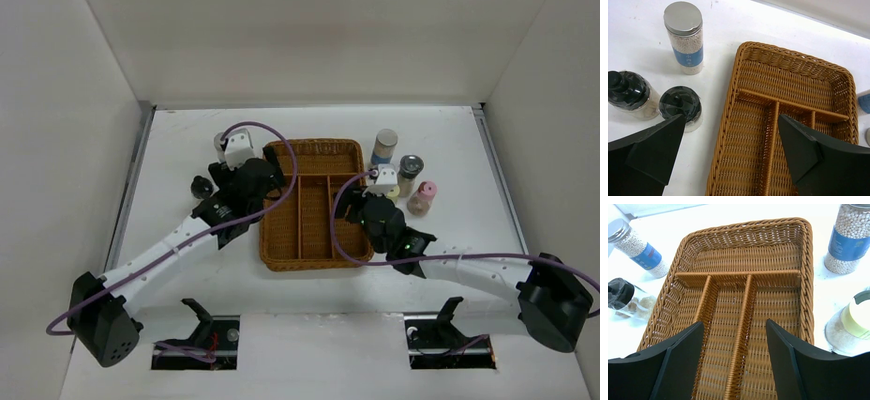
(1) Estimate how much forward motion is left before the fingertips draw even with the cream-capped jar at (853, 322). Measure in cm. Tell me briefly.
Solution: Something like 1.2 cm.
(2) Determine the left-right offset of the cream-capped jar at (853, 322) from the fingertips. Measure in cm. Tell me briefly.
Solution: For the cream-capped jar at (853, 322): 12.8 cm to the right.
